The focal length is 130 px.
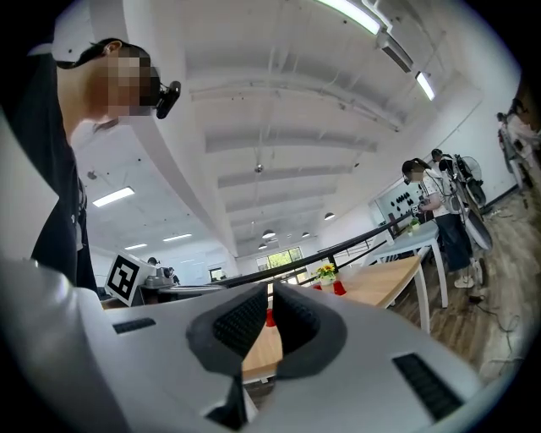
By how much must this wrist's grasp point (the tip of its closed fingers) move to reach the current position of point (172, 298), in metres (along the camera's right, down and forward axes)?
(-0.131, 0.060, 0.034)

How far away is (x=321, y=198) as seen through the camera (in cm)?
655.0

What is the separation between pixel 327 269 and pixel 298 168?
3.94 m

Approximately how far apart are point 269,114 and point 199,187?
1.93 m

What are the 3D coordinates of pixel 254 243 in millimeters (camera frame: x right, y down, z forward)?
(-847, 1299, 7119)

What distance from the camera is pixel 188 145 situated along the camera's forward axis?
144.0cm

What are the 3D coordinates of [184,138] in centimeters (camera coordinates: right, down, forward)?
(-106.1, -103.2, 127.5)

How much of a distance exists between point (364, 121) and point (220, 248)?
700.3cm

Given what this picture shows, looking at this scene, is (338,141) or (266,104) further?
(338,141)

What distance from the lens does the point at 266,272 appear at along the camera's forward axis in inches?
46.59

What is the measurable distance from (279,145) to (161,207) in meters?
4.16

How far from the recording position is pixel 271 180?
411.0 cm

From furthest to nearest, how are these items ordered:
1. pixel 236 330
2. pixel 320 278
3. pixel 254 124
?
1. pixel 254 124
2. pixel 320 278
3. pixel 236 330

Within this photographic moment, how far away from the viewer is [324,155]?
3.76 meters

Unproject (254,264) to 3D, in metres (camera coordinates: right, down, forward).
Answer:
(-0.809, 2.383, 6.675)

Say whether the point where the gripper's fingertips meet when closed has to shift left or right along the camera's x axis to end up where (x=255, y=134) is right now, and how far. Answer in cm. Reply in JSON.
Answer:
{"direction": "left", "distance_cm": 28.7}

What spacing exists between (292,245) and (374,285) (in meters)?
6.46

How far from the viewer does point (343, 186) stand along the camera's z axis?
548.7cm

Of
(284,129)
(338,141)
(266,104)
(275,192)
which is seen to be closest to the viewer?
(266,104)

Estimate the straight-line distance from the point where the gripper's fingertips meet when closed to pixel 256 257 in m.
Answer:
7.02

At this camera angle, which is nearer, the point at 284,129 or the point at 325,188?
the point at 284,129

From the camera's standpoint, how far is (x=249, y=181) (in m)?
3.90

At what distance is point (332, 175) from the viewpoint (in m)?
4.97

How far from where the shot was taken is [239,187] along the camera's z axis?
4.15 metres

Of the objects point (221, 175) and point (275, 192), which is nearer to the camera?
point (221, 175)

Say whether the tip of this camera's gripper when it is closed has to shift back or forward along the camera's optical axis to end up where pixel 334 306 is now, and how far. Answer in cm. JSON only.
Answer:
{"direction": "back", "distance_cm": 4.1}

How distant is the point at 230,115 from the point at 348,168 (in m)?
5.11
